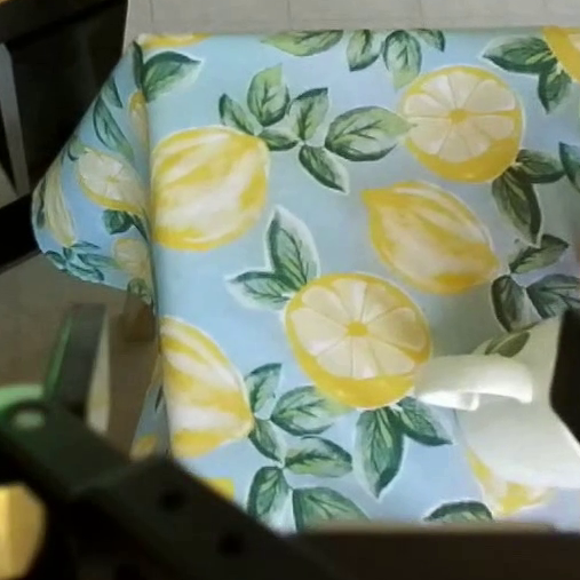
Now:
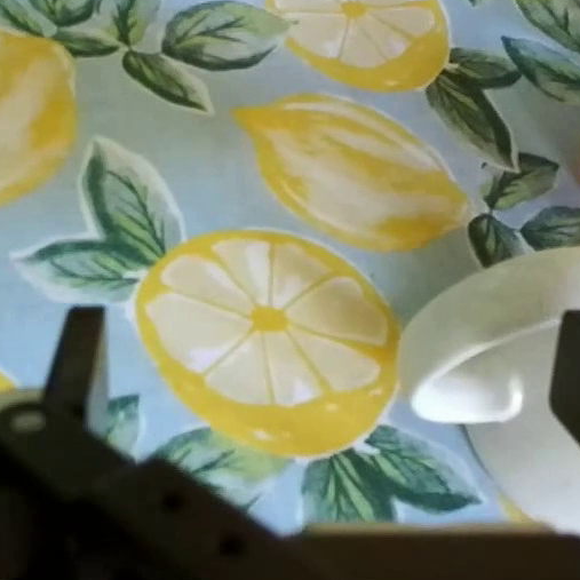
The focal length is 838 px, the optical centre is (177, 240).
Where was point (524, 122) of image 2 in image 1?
[554, 211]
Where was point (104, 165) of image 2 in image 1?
[279, 225]
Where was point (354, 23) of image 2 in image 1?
[455, 127]
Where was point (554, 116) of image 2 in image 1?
[578, 207]
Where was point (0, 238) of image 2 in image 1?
[219, 266]
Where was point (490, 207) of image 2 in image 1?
[511, 271]
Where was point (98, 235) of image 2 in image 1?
[271, 269]
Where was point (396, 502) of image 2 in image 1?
[405, 437]
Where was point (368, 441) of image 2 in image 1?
[398, 403]
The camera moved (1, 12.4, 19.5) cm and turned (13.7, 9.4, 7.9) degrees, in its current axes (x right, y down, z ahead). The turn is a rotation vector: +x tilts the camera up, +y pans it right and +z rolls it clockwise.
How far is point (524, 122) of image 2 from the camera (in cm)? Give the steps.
Match in image 1: (554, 211)
Lens distortion: small
Without the rotation = (554, 211) rotated by (-13.7, -9.4, -7.9) degrees = (409, 369)
Shift in y = 369 - 122 = 247 px
Pixels from centre = 369 - 240 = 129 px
Depth = (focal length * move down - pixels from centre * move ahead) / shift = (838 * 12.4 - 129 * 19.5) / 247 = (10391.2 - 2515.5) / 247 = 7875.7 / 247 = 31.9 cm
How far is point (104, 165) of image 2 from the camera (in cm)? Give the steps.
Match in image 1: (279, 225)
Lens distortion: small
Without the rotation = (279, 225) rotated by (-13.7, -9.4, -7.9) degrees = (153, 423)
Shift in y = 423 - 165 = 258 px
Pixels from centre = 423 - 240 = 183 px
Depth = (focal length * move down - pixels from centre * move ahead) / shift = (838 * 12.4 - 183 * 19.5) / 258 = (10391.2 - 3568.5) / 258 = 6822.7 / 258 = 26.4 cm
